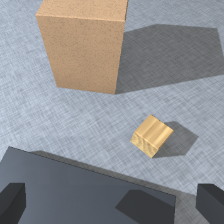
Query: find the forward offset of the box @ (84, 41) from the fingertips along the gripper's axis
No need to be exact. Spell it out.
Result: Eight centimetres
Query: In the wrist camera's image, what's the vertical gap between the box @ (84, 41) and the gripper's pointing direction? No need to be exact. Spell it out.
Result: Up by ten centimetres
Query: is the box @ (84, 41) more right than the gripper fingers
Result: No
